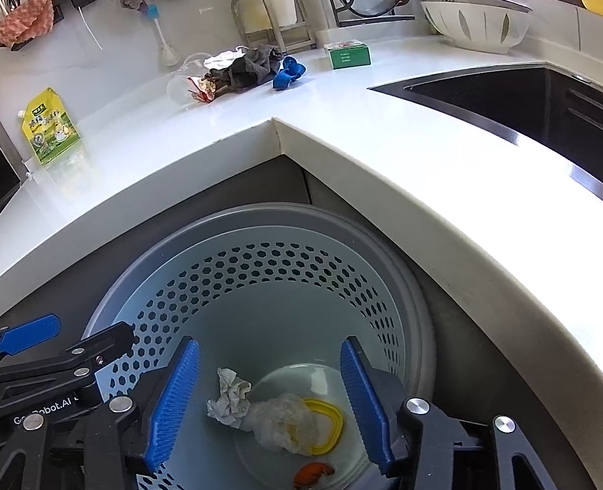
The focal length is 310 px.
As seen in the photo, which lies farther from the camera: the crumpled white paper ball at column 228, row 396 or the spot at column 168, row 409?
crumpled white paper ball at column 228, row 396
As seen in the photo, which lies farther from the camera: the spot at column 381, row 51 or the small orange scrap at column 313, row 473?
spot at column 381, row 51
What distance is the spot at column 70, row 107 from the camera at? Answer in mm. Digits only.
559
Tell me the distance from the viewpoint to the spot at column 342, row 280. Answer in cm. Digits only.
26.7
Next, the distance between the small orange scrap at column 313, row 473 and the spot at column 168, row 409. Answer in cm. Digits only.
31.2
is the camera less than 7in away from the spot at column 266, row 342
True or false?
False.
